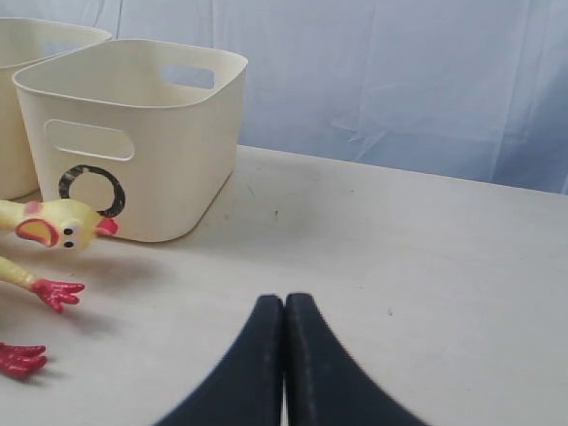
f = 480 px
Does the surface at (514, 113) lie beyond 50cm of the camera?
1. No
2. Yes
2
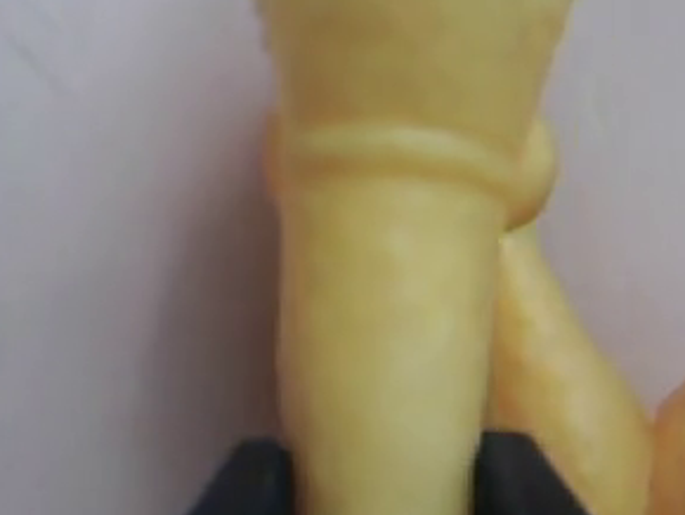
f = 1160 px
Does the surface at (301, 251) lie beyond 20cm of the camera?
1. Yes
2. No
2
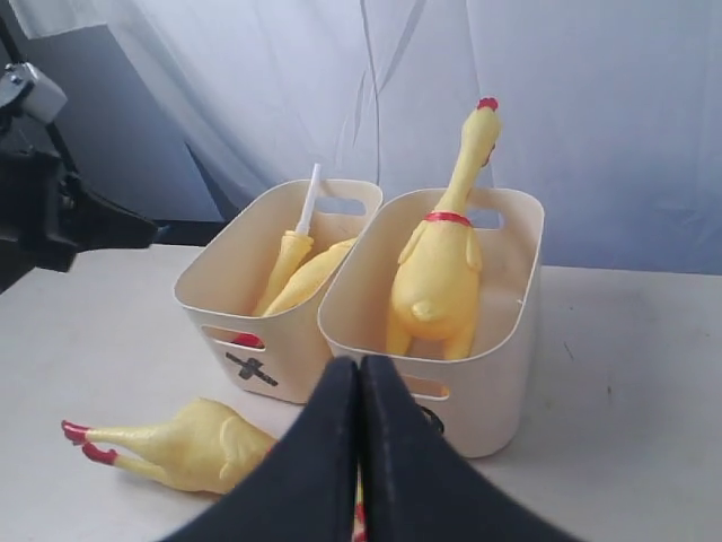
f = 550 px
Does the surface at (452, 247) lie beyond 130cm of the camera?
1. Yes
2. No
2
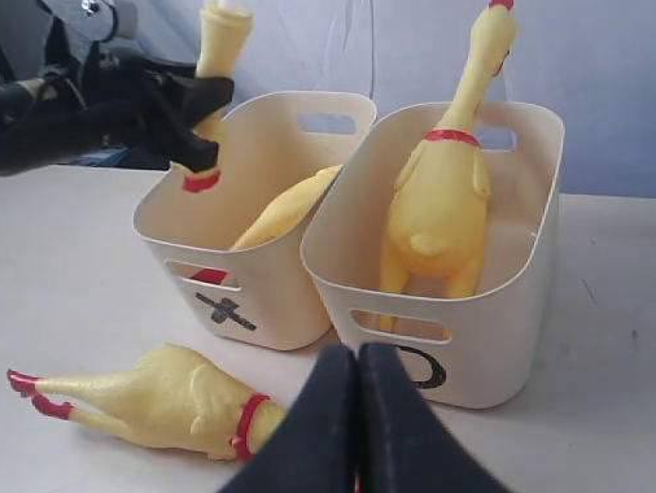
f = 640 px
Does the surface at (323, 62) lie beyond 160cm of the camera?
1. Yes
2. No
2
